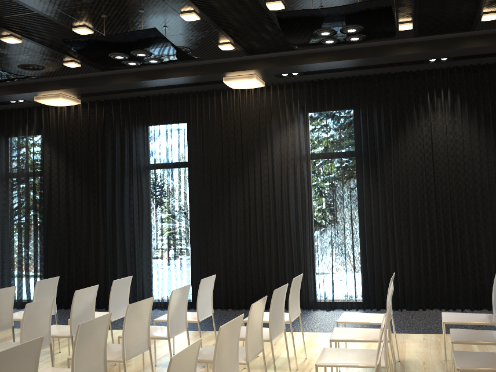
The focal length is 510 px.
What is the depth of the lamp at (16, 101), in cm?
864.4
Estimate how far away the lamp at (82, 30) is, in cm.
580.0
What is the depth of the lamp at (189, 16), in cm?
551.6
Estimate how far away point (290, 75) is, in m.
7.600
